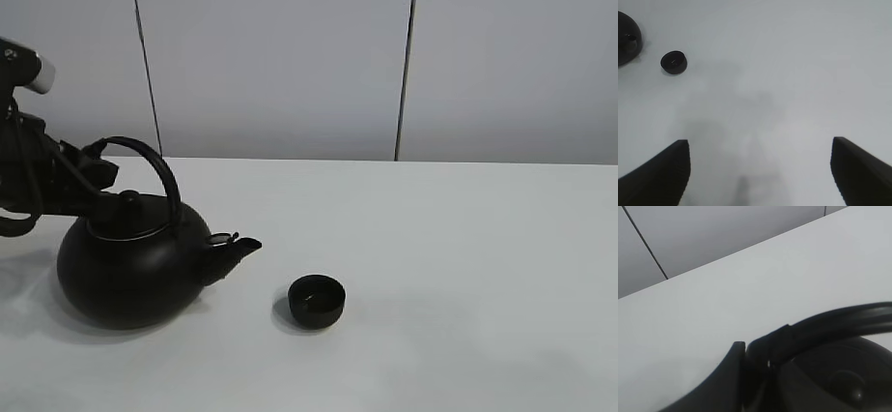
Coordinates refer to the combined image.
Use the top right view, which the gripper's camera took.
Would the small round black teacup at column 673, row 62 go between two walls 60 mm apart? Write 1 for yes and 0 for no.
1
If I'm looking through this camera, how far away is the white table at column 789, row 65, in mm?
~458 mm.
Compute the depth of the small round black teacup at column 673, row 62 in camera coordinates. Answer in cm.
~46.0 cm.
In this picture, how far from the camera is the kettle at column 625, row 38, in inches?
~17.7 in.
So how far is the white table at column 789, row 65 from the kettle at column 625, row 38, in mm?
~288 mm.
